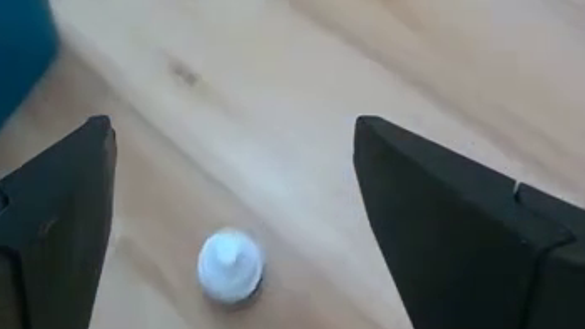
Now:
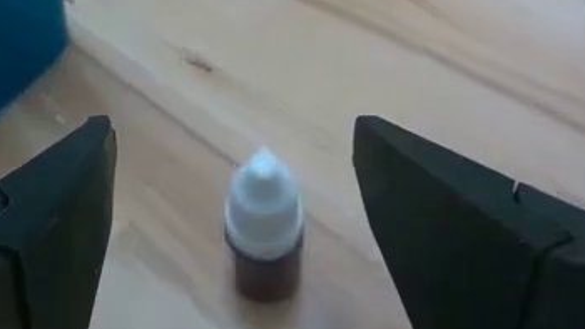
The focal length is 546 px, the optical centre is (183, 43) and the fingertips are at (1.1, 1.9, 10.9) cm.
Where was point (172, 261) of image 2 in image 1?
[160, 270]
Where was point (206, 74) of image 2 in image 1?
[190, 85]
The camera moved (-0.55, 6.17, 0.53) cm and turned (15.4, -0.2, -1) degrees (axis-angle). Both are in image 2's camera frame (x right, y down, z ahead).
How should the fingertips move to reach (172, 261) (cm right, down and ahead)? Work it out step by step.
Match in image 1: (160, 270)
Lens distortion: small
Without the rotation = (160, 270) rotated by (-15.4, 0.2, 1) degrees = (152, 469)
Shift in y = 469 - 261 = 208 px
Pixels from centre = 469 - 43 = 426 px
Depth = (focal length * move down - pixels from centre * move ahead) / shift = (546 * 6.17 - 426 * 0.53) / 208 = (3368.82 - 225.78) / 208 = 3143.04 / 208 = 15.1 cm
Right of the camera = (x - centre x) * depth / focal length = (172 - 183) * 15.1 / 546 = -0.3 cm
Down from the camera = (y - centre y) * depth / focal length = (261 - 43) * 15.1 / 546 = 6.0 cm
Offset = (right, down, depth) - fingertips = (-0.3, 6.0, 15.1) - (1.1, 1.9, 10.9) = (-1.4, 4.1, 4.2) cm
Between the fingers? no
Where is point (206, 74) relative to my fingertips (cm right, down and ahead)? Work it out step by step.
Match in image 1: (190, 85)
Lens distortion: small
Without the rotation = (190, 85) rotated by (-15.4, 0.2, 1) degrees = (190, 240)
Shift in y = 240 - 74 = 166 px
Pixels from centre = 240 - 43 = 197 px
Depth = (focal length * move down - pixels from centre * move ahead) / shift = (546 * 6.17 - 197 * 0.53) / 166 = (3368.82 - 104.41) / 166 = 3264.41 / 166 = 19.7 cm
Right of the camera = (x - centre x) * depth / focal length = (206 - 183) * 19.7 / 546 = 0.8 cm
Down from the camera = (y - centre y) * depth / focal length = (74 - 43) * 19.7 / 546 = 1.1 cm
Offset = (right, down, depth) - fingertips = (0.8, 1.1, 19.7) - (1.1, 1.9, 10.9) = (-0.3, -0.8, 8.8) cm
Between the fingers? no
